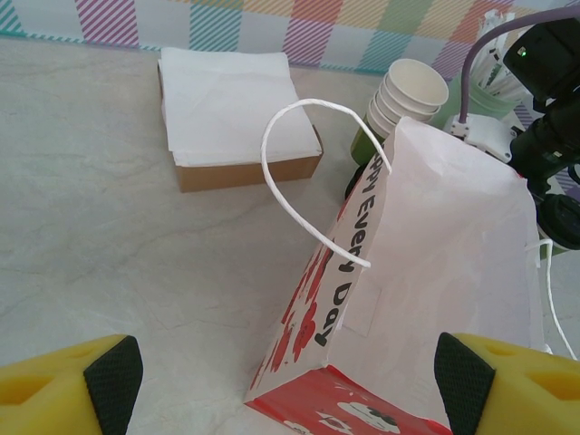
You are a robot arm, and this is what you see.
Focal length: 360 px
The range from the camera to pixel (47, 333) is 37.4 centimetres.
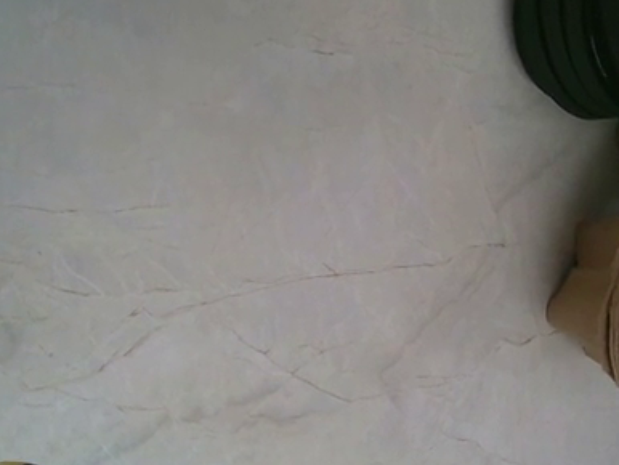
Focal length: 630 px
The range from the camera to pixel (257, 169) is 21.3 centimetres.
